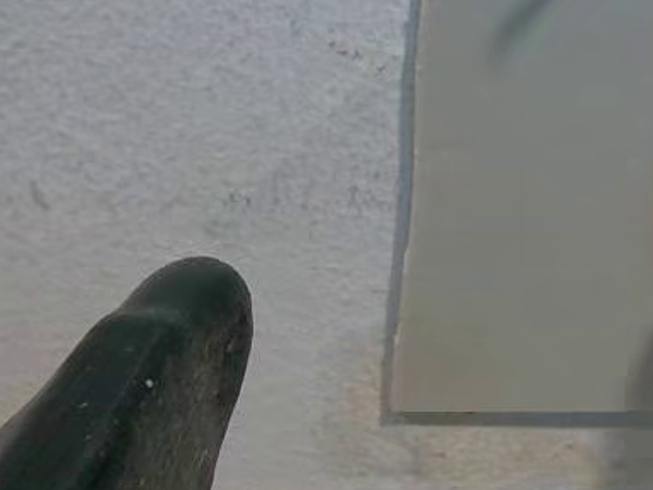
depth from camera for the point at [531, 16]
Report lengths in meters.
Around 0.172 meters.

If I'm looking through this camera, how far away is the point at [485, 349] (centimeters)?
Around 21.3 centimeters.

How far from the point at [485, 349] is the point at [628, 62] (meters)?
Around 0.094 meters.

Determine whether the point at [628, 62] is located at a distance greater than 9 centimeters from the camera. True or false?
True.

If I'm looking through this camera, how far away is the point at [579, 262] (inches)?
Around 7.9 inches.

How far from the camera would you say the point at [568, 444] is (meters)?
Around 0.215 meters.

